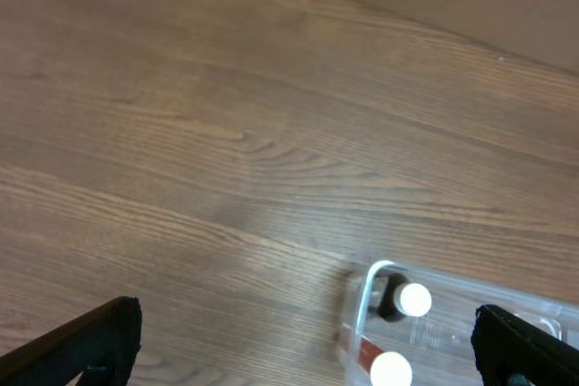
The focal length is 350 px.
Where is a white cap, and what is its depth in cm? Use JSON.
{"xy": [391, 368], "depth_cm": 27.6}
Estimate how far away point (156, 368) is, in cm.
38.3
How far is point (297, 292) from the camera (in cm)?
42.3
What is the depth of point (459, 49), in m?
0.532
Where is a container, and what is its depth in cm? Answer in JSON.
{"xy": [429, 338], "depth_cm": 43.2}
